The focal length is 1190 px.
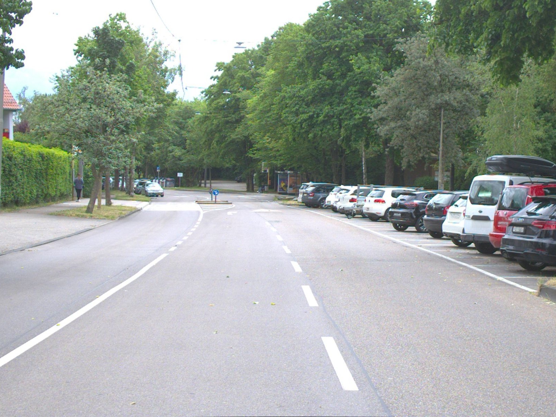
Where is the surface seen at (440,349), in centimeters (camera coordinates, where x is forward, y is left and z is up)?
(1084, -148, -128)

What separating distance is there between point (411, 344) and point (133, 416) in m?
4.02

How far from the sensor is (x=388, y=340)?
11.4 meters

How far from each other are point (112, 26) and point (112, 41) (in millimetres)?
684

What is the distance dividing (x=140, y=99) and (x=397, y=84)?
21.4 metres

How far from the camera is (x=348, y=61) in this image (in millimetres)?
71323

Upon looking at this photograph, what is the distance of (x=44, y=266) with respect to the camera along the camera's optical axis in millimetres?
21101

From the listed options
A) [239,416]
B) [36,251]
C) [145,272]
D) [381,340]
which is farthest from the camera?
[36,251]

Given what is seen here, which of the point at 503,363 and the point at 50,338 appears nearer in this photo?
the point at 503,363

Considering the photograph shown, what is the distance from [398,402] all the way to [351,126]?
7182cm

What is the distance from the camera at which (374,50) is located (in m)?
70.8

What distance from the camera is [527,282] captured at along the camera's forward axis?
1876 cm

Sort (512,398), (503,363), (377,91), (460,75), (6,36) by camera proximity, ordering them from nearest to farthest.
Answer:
(512,398) → (503,363) → (6,36) → (460,75) → (377,91)

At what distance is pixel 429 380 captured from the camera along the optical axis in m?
9.17

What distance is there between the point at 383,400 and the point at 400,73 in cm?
6303

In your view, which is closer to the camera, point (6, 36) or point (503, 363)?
point (503, 363)

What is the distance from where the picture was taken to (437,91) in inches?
2309

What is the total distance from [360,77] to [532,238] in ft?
167

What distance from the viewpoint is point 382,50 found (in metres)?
70.8

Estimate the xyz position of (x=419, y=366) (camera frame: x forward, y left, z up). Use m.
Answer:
(9.86, -1.17, -1.30)

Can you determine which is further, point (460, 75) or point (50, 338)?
point (460, 75)

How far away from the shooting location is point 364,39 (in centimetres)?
7023

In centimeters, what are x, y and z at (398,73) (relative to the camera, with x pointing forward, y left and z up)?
(6873, -694, 774)
